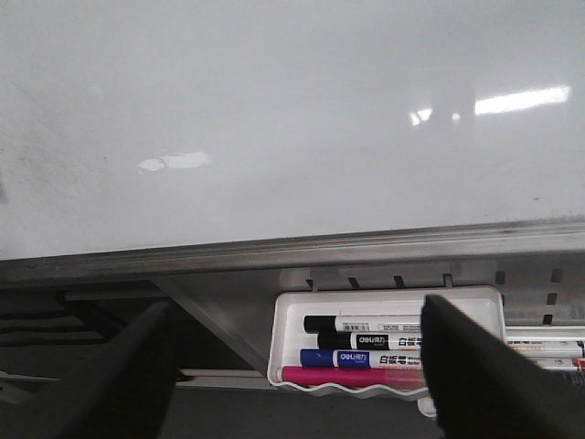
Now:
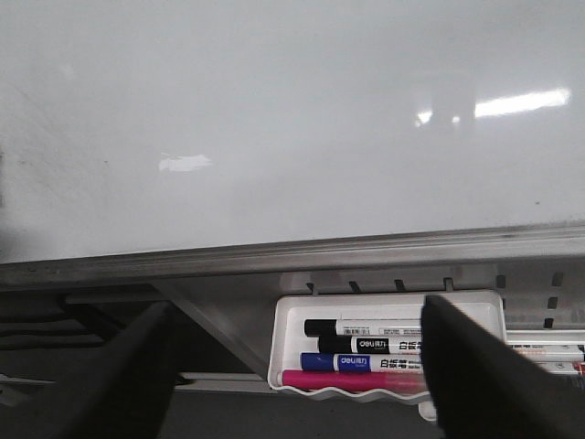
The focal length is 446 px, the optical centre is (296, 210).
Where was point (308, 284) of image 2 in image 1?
[308, 281]
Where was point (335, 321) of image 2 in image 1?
[334, 317]
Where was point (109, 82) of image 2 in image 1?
[107, 78]
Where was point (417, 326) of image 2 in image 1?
[416, 323]
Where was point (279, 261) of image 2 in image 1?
[278, 257]
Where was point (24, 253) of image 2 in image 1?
[23, 250]
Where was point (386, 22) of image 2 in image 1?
[385, 17]
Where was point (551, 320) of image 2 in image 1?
[550, 316]
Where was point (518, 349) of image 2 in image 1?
[517, 346]
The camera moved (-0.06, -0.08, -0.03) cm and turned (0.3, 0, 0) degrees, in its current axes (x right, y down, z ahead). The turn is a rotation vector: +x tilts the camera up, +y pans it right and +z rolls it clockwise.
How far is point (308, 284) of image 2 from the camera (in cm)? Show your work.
Same point in image 1: (308, 281)
Lens distortion: small
Corrected for the turn = (308, 281) rotated by (-0.3, 0, 0) degrees = (308, 283)
Disparity in y = 283 - 284 = -1 px, too small to triangulate
Estimated depth ~ 40.6 cm
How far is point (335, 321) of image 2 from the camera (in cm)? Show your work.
Same point in image 1: (334, 317)
Lens distortion: small
Corrected for the turn = (334, 317) rotated by (-0.3, 0, 0) degrees = (334, 319)
Disparity in y = 319 - 321 = -2 px, too small to triangulate
Estimated depth ~ 40.6 cm
